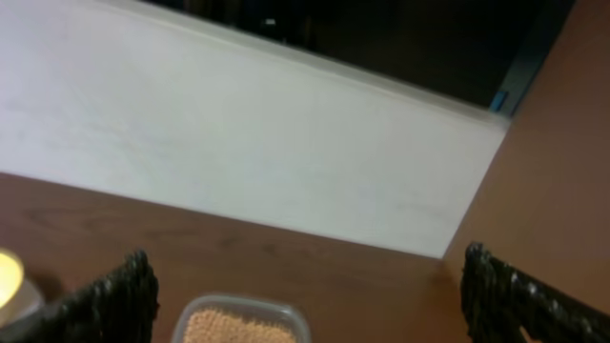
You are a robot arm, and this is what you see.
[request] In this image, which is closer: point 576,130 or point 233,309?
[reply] Point 233,309 is closest.
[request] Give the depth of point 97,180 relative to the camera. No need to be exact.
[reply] Estimated at 0.62 m.
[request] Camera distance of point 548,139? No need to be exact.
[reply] Maybe 0.59 m.
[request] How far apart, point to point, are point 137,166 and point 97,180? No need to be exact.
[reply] That's roughly 0.09 m.
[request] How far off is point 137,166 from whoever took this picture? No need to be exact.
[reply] 0.62 m.
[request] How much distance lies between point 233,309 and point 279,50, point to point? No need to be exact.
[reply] It's about 0.43 m.
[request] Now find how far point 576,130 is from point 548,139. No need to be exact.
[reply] It comes to 0.05 m.
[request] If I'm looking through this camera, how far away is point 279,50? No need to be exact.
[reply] 0.57 m or so.
